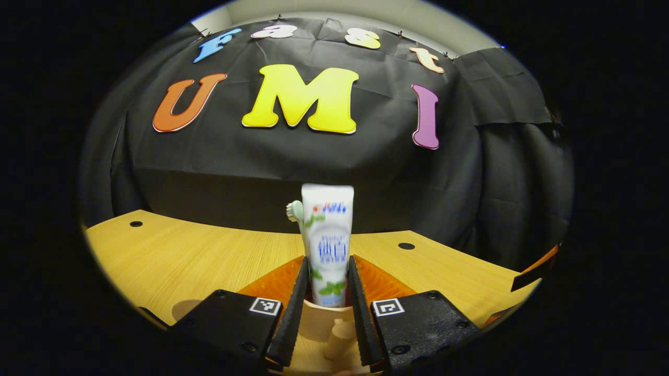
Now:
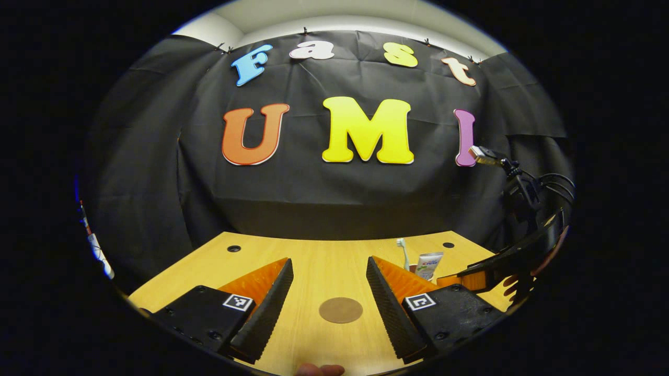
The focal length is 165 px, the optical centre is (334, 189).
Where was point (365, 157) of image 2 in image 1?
[292, 123]
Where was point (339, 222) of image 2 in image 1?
[252, 204]
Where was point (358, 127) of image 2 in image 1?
[290, 91]
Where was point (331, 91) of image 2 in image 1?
[273, 61]
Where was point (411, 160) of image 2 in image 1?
[351, 129]
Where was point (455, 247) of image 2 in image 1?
[416, 249]
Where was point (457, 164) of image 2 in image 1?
[414, 142]
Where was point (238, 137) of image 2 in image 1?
[170, 105]
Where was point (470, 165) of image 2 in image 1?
[432, 147]
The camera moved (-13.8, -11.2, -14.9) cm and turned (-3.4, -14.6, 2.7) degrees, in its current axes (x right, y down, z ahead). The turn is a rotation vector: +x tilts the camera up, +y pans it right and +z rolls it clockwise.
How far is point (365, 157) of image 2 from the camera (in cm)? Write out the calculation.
In image 1: (292, 123)
Lens distortion: too large to triangulate
Estimated depth ≈ 59.5 cm
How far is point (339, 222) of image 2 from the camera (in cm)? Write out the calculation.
In image 1: (252, 204)
Lens distortion: too large to triangulate
Estimated depth ≈ 62.6 cm
